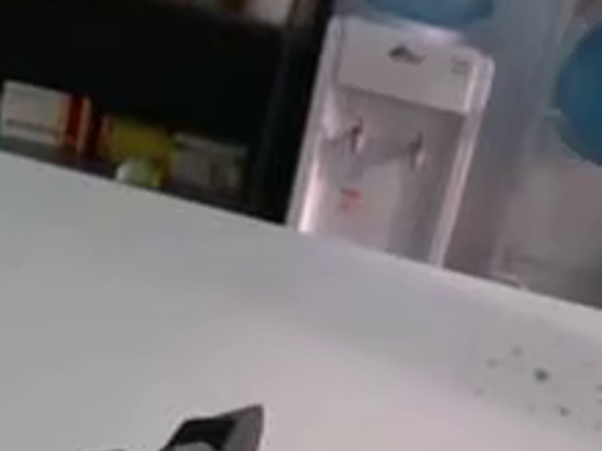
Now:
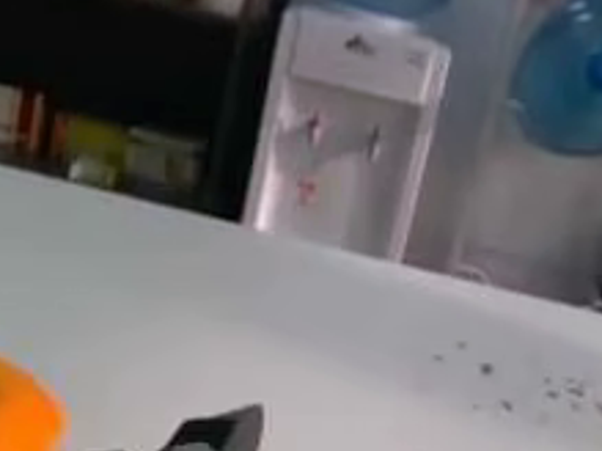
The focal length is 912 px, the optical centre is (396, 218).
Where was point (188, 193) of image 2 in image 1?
[231, 198]
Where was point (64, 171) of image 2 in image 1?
[109, 173]
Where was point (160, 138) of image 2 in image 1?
[204, 144]
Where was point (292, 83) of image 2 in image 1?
[337, 91]
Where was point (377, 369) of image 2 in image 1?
[433, 373]
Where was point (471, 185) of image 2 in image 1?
[511, 194]
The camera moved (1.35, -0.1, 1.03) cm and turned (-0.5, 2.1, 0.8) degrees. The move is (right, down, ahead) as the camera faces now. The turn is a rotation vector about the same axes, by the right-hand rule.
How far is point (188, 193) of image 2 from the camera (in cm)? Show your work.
Same point in image 1: (231, 198)
Lens distortion: small
With the camera's turn undone = (231, 198) rotated by (0.5, -2.1, -0.8) degrees = (196, 192)
Disparity in x = 196 − 188 = 8 px, too small to triangulate
Depth by eye ≈ 184.0 cm
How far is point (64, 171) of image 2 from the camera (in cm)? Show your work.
Same point in image 1: (109, 173)
Lens distortion: small
With the camera's turn undone = (109, 173) rotated by (0.5, -2.1, -0.8) degrees = (71, 169)
Disparity in x = 71 − 64 = 7 px, too small to triangulate
Depth by eye ≈ 177.7 cm
